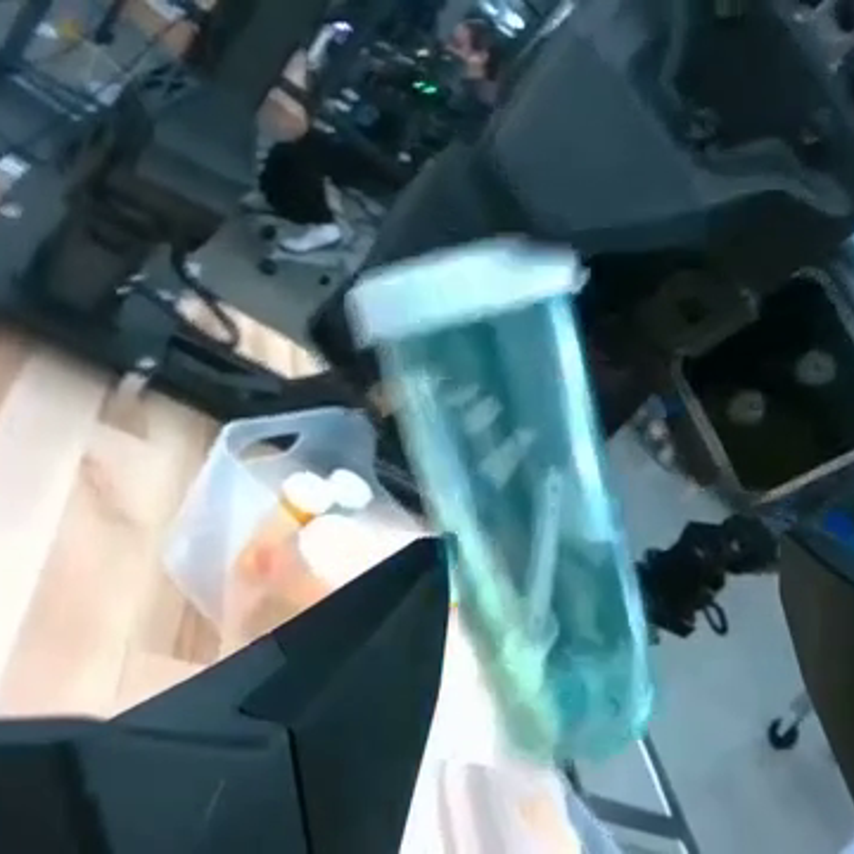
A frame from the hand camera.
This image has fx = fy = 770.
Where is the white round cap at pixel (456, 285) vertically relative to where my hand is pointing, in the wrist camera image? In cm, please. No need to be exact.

Up: 4 cm

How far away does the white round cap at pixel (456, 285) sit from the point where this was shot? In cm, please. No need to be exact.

8 cm

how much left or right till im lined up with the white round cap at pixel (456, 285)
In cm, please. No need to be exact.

Left: 2 cm

